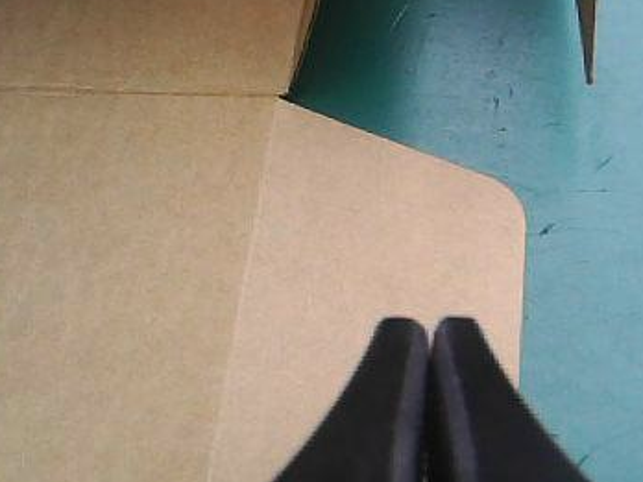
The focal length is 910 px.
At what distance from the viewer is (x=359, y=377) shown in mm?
103

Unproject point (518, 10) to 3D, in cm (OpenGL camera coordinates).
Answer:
(7.6, 9.0, -34.4)

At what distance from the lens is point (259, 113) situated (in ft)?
1.080

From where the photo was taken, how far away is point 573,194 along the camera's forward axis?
1.032 feet

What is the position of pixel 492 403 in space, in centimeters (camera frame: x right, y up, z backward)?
(1.8, -1.7, -9.5)

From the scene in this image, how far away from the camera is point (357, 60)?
13.77 inches

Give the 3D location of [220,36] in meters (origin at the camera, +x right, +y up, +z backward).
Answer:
(-0.038, 0.076, -0.340)

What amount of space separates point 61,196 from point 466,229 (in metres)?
0.141

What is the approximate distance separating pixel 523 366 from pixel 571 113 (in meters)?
0.094

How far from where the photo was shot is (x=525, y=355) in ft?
0.986

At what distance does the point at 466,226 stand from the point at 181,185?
0.327 feet

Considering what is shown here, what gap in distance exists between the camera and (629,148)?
316 millimetres

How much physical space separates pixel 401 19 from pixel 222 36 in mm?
70

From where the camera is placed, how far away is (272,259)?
1.024 ft

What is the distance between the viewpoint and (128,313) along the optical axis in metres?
0.311

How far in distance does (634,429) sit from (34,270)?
203 mm

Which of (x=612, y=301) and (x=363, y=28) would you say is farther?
(x=363, y=28)

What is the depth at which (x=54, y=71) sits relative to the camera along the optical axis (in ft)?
1.133

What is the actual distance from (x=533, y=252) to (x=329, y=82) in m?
0.103

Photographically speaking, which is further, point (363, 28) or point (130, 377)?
point (363, 28)

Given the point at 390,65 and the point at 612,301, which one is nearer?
the point at 612,301
